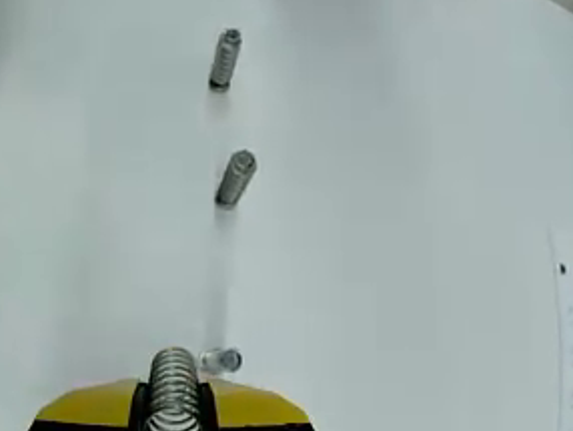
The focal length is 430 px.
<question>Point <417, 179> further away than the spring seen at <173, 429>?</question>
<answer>yes</answer>
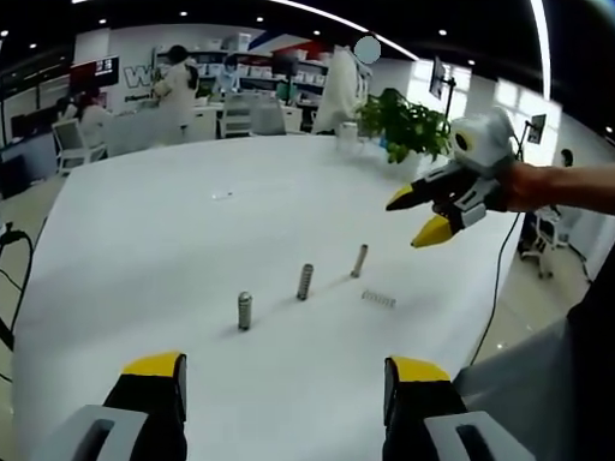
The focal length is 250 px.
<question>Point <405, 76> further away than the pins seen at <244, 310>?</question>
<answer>yes</answer>
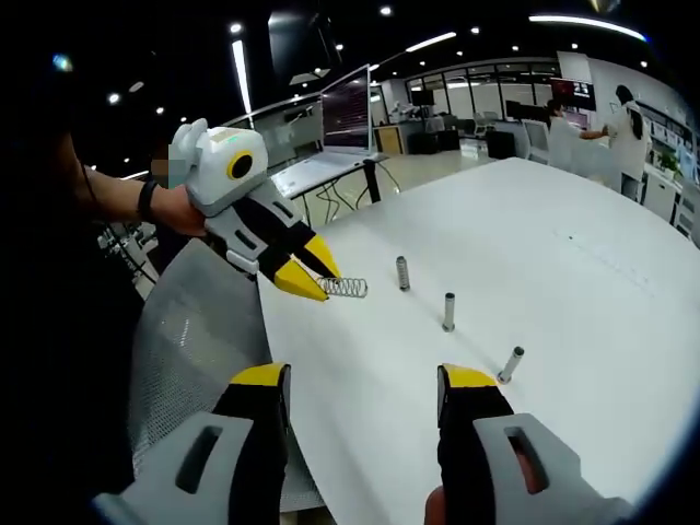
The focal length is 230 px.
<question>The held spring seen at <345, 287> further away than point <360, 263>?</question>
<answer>no</answer>
